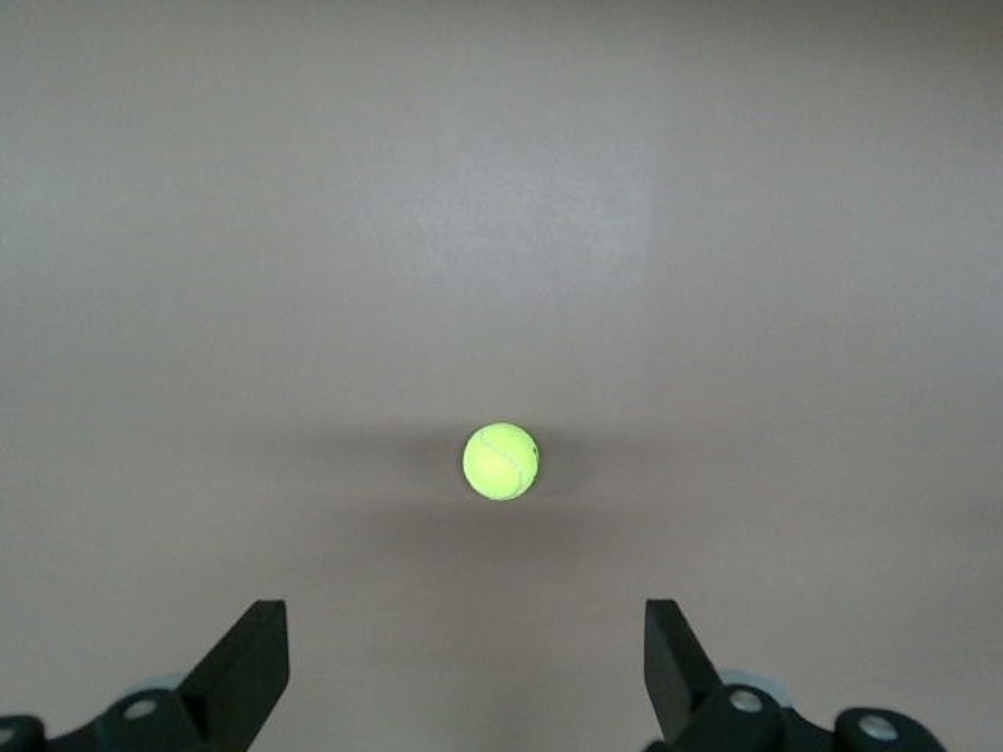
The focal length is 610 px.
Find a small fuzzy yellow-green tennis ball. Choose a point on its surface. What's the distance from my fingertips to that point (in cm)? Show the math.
Where the fingertips would meet: at (468, 612), depth ≈ 16.4 cm
Small fuzzy yellow-green tennis ball: at (499, 455), depth ≈ 47.5 cm
Ahead = object depth - fingertip depth = 47.5 - 16.4 = 31.1 cm
Right of the fingertips ≈ 0.5 cm
Down from the fingertips ≈ -0.6 cm
Total distance = √(ahead² + right² + down²) = √(31.1² + 0.5² + (-0.6)²) = 31.1 cm
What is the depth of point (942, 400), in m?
0.551
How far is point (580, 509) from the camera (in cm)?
56.9
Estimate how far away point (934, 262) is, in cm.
53.2
